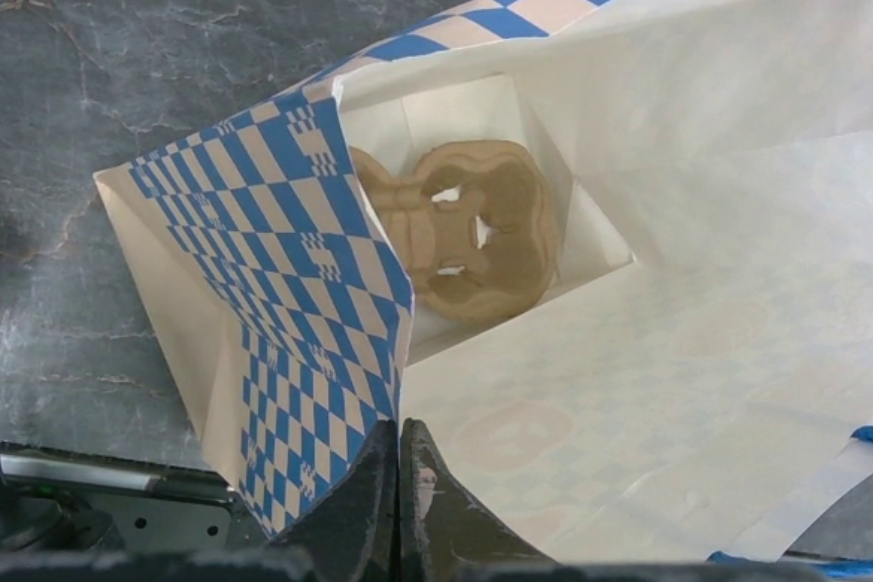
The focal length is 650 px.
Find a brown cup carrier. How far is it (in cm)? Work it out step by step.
Position in the image: (464, 212)
Opposite edges: (441, 146), (490, 320)
Apparent size = √((490 - 441)² + (320 - 146)²) = 181 px
True size ≈ 10.6 cm
Depth = focal length × true size / apparent size = 650 × 10.6 / 181 = 38.1 cm
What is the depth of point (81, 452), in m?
0.347
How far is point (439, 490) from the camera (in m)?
0.101
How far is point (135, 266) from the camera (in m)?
0.339
